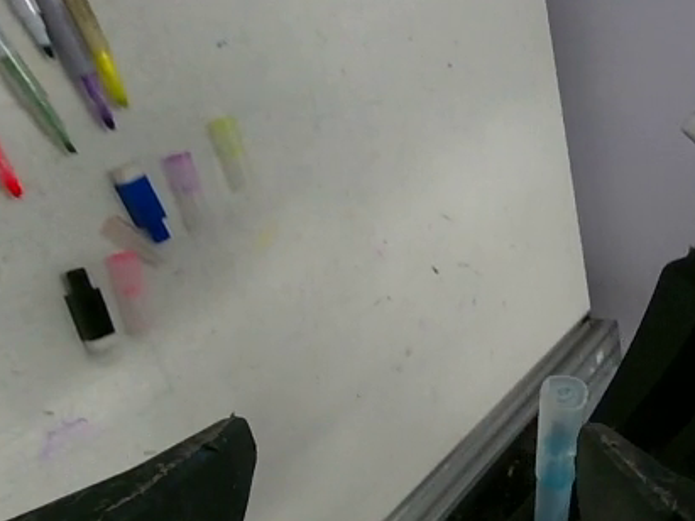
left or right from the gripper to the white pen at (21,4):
left
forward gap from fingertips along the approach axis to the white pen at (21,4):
21.2 cm
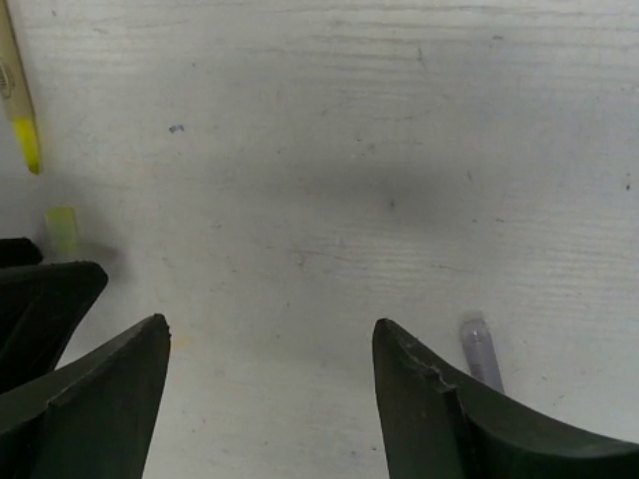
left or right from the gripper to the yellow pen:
left
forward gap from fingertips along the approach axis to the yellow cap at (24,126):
12.4 cm
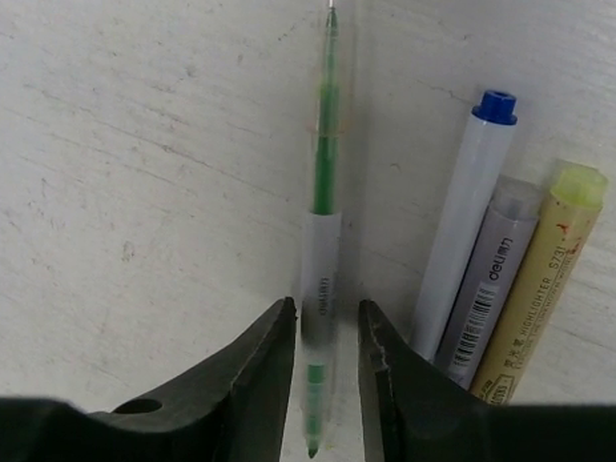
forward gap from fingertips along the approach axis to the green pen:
0.9 cm
